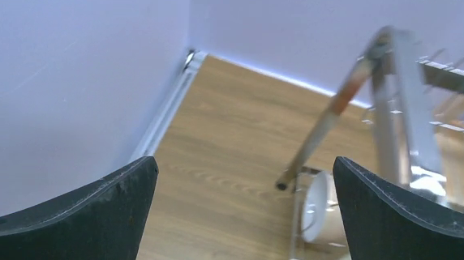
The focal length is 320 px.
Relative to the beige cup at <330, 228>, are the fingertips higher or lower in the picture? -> higher
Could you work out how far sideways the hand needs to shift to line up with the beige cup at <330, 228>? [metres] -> 0.115 metres to the right
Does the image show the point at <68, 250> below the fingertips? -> yes
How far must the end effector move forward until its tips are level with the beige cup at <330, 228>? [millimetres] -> 103 millimetres
